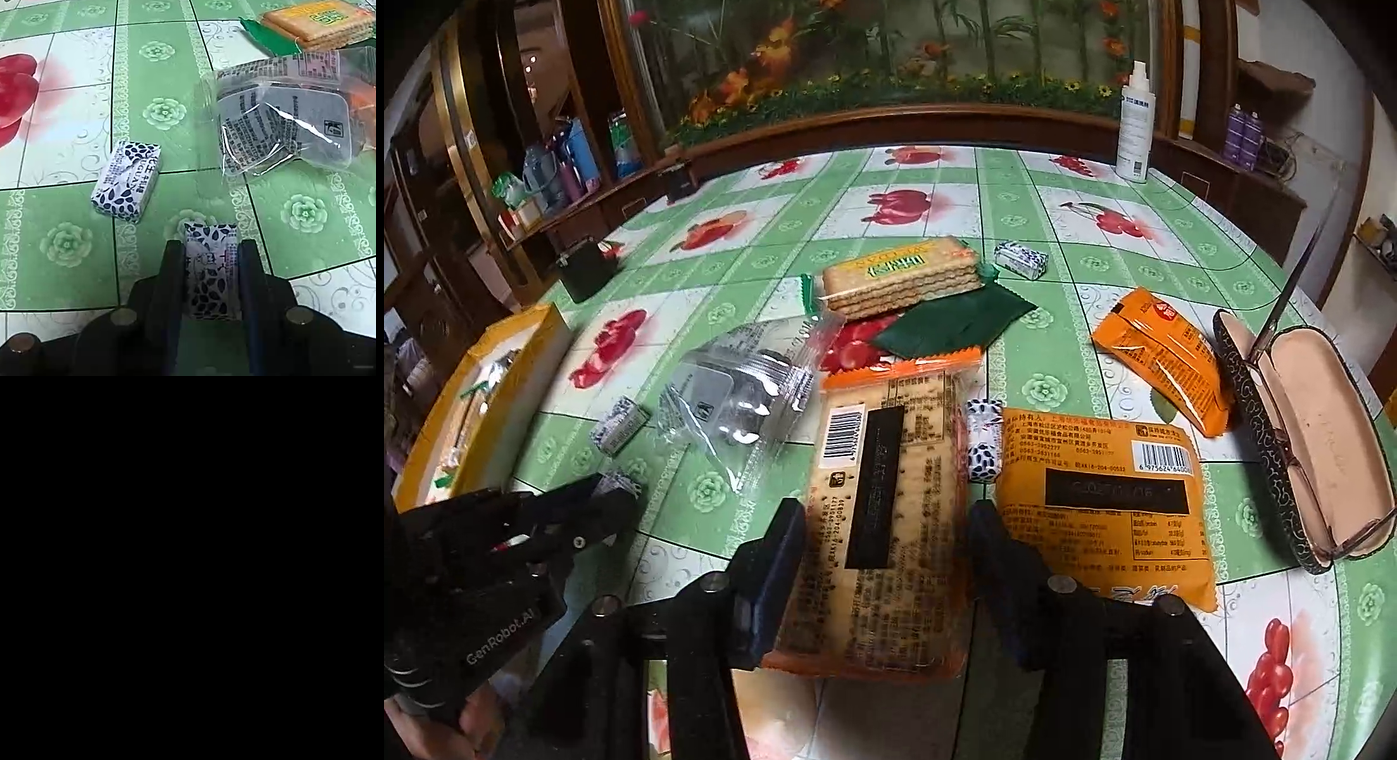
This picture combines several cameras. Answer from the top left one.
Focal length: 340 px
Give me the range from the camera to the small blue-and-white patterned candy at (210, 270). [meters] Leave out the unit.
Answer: 0.112
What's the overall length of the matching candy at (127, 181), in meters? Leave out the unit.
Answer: 0.033
